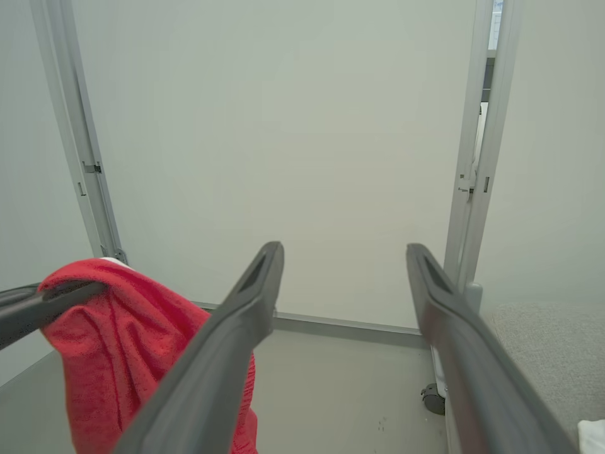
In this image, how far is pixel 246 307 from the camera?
8.6 centimetres

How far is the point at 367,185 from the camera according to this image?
730 millimetres

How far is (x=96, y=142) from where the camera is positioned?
2.972 ft

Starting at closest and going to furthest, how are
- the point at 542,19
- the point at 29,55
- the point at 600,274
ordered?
1. the point at 542,19
2. the point at 600,274
3. the point at 29,55

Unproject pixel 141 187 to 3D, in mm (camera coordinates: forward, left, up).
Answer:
(916, 452, 111)

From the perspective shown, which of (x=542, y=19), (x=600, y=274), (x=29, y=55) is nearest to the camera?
(x=542, y=19)

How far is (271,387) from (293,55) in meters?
0.78

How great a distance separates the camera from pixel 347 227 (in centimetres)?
77.7

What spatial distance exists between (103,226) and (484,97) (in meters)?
1.05

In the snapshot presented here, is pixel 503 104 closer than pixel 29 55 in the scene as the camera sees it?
Yes

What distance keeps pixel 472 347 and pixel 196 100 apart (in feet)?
2.78

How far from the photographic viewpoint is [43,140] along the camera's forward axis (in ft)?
2.44

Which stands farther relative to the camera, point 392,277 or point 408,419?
point 392,277

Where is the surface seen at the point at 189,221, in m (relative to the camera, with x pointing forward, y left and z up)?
(0.907, 0.317, 0.017)

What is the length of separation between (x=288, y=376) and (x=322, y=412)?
0.436 feet

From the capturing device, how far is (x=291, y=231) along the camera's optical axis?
0.83 metres

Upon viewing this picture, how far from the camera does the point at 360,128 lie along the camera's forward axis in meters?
0.69

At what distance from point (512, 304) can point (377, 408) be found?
0.39 m

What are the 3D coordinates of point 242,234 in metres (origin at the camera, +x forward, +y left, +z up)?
(0.871, 0.162, -0.022)

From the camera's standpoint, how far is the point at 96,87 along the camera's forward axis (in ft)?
2.80

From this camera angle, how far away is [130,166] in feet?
2.96

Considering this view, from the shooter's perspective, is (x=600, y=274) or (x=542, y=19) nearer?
(x=542, y=19)

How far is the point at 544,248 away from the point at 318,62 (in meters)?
0.66
